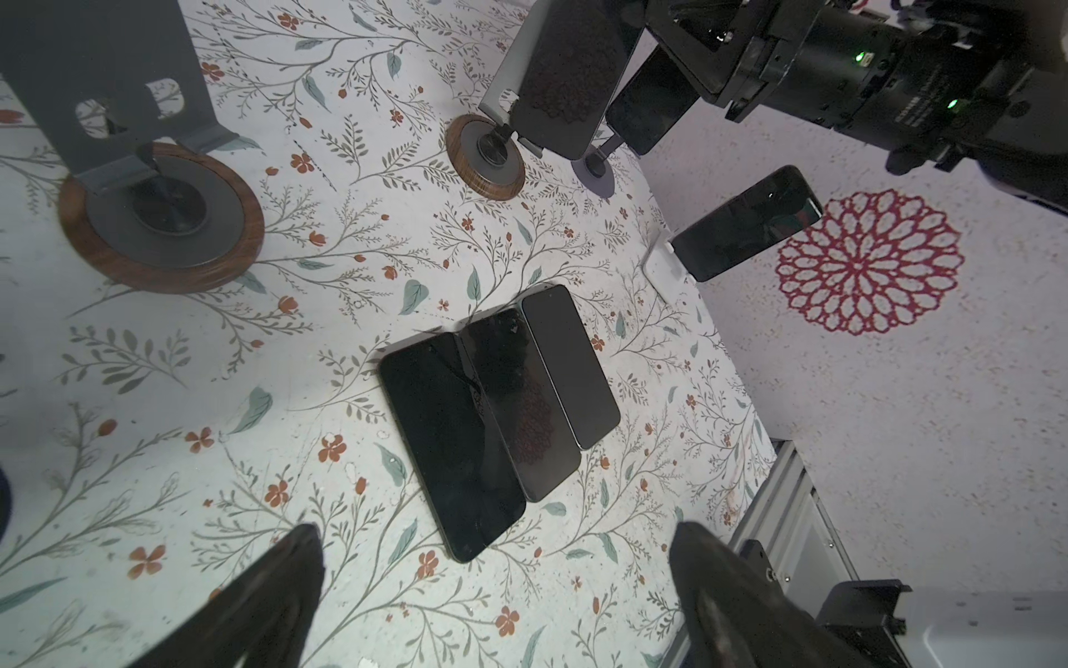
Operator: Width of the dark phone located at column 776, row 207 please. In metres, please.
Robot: ~0.068 metres.
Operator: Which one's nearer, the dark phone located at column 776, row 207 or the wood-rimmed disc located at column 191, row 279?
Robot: The wood-rimmed disc.
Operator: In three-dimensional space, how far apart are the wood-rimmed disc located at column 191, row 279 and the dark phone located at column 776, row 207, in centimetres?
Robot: ~54.2 centimetres.
